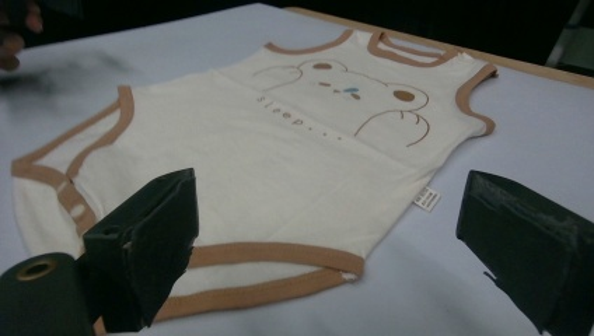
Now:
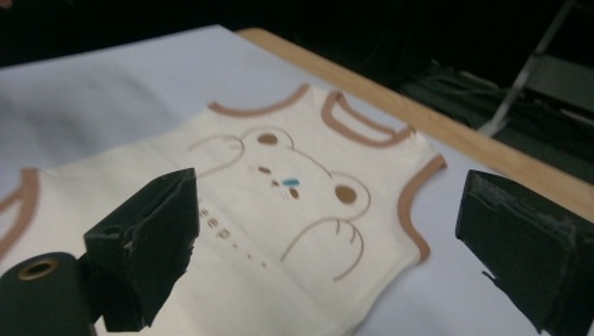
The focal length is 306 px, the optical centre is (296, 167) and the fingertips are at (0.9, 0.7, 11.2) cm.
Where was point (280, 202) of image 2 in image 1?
[344, 102]
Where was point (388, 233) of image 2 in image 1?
[451, 116]
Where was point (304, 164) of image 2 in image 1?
[360, 79]
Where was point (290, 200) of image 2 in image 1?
[353, 101]
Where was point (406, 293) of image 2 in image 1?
[478, 151]
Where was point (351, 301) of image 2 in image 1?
[427, 157]
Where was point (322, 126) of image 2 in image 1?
[371, 56]
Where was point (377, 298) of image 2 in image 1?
[451, 153]
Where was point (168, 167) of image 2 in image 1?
[237, 86]
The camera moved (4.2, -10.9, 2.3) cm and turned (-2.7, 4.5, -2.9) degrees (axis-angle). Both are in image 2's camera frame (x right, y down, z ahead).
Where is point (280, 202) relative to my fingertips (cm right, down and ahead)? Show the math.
Same point in image 1: (344, 102)
Lens distortion: small
Without the rotation = (344, 102) rotated by (2.7, -4.5, 2.9) degrees = (324, 89)
Parallax in y = 89 - 202 = -113 px
Pixels from centre = 89 - 167 = -78 px
Depth = (focal length * move down - pixels from centre * move ahead) / parallax = (306 * (-10.9) - (-78) * 2.3) / (-113) = (-3335.4 - (-179.4)) / (-113) = -3156 / (-113) = 27.9 cm
Right of the camera = (x - centre x) * depth / focal length = (280 - 296) * 27.9 / 306 = -1.5 cm
Down from the camera = (y - centre y) * depth / focal length = (202 - 167) * 27.9 / 306 = 3.2 cm
Offset = (right, down, depth) - fingertips = (-1.5, 3.2, 27.9) - (0.9, 0.7, 11.2) = (-2.4, 2.5, 16.7) cm
Between the fingers? no
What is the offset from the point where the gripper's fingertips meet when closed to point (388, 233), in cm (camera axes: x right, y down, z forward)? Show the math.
Same point in image 1: (451, 116)
Lens distortion: small
Without the rotation = (451, 116) rotated by (2.7, -4.5, 2.9) degrees = (426, 110)
Parallax in y = 110 - 233 = -123 px
Pixels from centre = 110 - 167 = -57 px
Depth = (focal length * move down - pixels from centre * move ahead) / parallax = (306 * (-10.9) - (-57) * 2.3) / (-123) = (-3335.4 - (-131.1)) / (-123) = -3204.3 / (-123) = 26.1 cm
Right of the camera = (x - centre x) * depth / focal length = (388 - 296) * 26.1 / 306 = 7.8 cm
Down from the camera = (y - centre y) * depth / focal length = (233 - 167) * 26.1 / 306 = 5.6 cm
Offset = (right, down, depth) - fingertips = (7.8, 5.6, 26.1) - (0.9, 0.7, 11.2) = (6.9, 4.9, 14.9) cm
Between the fingers? no
